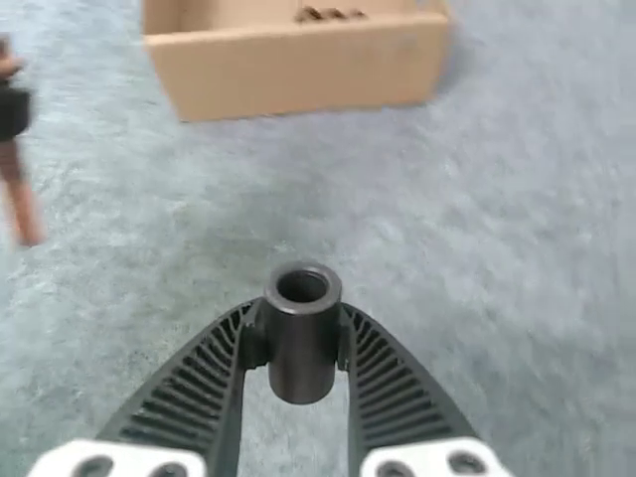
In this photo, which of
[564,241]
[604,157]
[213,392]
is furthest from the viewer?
[604,157]

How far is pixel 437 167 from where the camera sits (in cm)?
30.5

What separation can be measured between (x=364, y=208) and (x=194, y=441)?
22.3cm

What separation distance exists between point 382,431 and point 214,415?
32 millimetres

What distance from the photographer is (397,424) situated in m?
0.086

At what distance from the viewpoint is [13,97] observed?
0.460ft

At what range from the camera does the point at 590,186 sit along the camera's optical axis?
296mm

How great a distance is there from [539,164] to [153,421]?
296mm

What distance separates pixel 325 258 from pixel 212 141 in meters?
0.123

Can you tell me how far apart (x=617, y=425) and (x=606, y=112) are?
22.0 centimetres

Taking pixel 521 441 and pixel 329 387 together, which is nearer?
pixel 329 387

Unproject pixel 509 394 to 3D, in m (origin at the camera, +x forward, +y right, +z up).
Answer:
(0.235, 0.095, -0.081)

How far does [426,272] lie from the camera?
0.879 ft

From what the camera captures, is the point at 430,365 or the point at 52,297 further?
the point at 52,297

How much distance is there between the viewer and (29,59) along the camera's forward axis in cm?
36.2

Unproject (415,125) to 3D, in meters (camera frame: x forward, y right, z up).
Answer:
(0.324, 0.064, 0.082)

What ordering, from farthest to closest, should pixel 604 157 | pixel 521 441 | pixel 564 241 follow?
pixel 604 157
pixel 564 241
pixel 521 441

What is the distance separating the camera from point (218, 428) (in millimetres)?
84

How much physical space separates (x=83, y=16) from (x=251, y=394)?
35.8 centimetres

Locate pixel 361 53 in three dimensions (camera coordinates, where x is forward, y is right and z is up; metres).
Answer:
(0.287, 0.021, 0.119)

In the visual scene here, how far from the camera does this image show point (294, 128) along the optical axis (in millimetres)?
324

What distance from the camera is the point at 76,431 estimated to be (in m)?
0.227
